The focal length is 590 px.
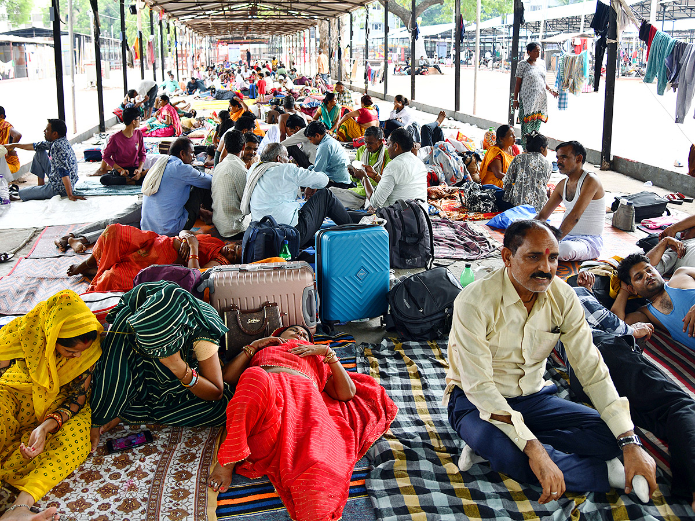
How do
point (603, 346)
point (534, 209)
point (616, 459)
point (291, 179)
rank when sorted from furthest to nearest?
point (534, 209) → point (291, 179) → point (603, 346) → point (616, 459)

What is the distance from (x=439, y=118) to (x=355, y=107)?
8.00 m

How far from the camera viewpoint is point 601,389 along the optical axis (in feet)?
7.45

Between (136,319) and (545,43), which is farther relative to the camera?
(545,43)

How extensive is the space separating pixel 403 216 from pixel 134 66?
1653 cm

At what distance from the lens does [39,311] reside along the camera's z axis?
2.46 meters

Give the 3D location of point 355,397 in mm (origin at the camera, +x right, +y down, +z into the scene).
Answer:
(38, 662, 2842)

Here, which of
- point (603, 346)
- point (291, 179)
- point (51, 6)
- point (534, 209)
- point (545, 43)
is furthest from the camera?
point (545, 43)

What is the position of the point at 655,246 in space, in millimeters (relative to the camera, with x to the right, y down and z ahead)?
(2116, -94, 4062)

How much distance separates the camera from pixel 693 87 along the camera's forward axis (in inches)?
263

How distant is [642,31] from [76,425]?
7.25 m

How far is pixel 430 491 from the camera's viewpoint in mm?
2332

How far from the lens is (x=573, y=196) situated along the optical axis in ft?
15.0

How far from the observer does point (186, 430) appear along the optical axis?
2.79 m

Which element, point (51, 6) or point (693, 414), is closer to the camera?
point (693, 414)

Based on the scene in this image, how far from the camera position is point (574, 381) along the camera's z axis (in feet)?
9.25

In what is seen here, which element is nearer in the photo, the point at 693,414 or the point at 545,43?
the point at 693,414

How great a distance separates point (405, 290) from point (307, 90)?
17781 millimetres

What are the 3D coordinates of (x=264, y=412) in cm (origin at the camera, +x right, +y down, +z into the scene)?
(-32, 59, 230)

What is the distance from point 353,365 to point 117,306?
1.36 m

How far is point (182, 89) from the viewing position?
1112 inches

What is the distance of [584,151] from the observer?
4.46m

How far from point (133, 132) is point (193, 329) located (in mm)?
6072
